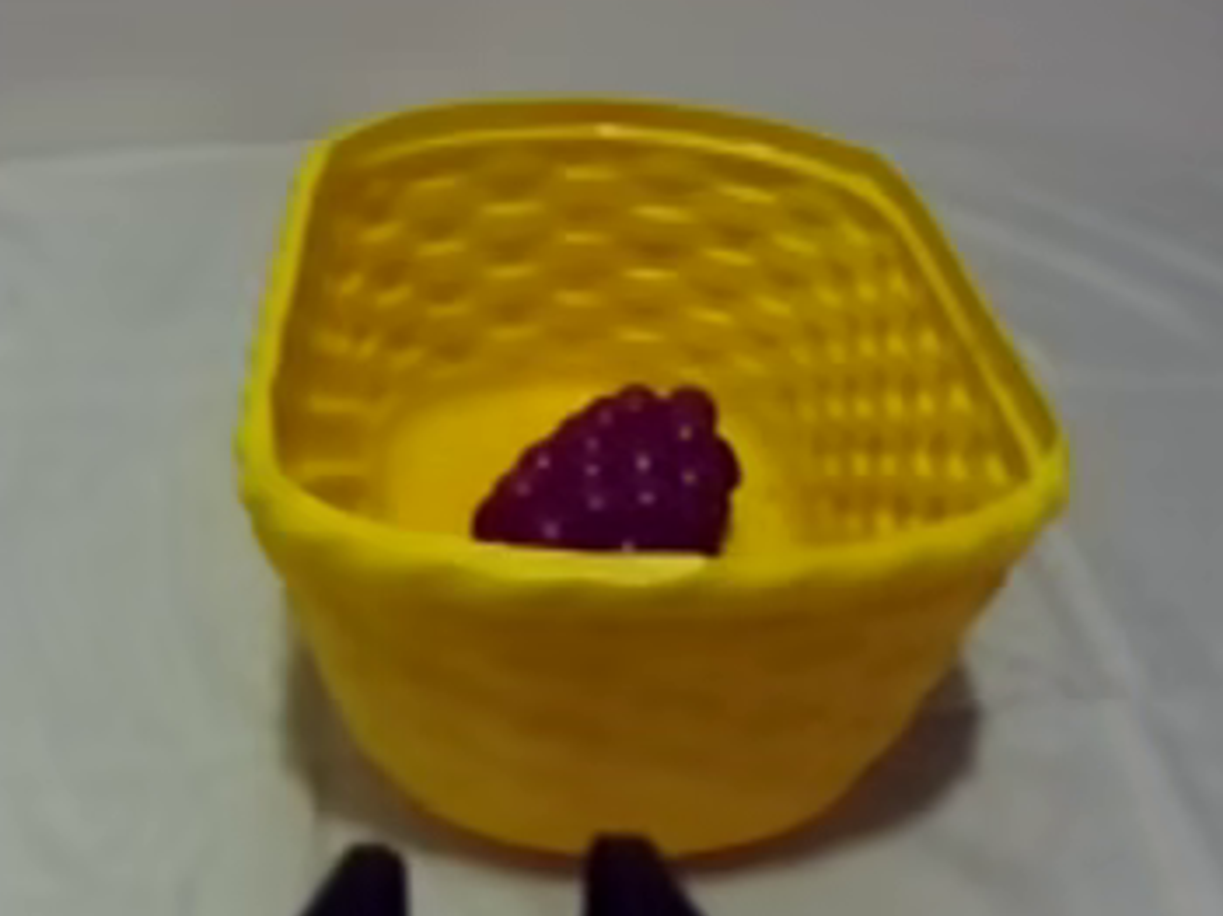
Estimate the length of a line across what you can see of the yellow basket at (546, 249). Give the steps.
Physical size ≈ 16.7 cm
Edge pixels: (242, 477), (1064, 477)
Size in the image = 1064 − 242 = 822 px
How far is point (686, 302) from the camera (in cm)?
43.8
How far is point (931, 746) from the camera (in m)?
0.355
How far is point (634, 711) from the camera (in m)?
0.268
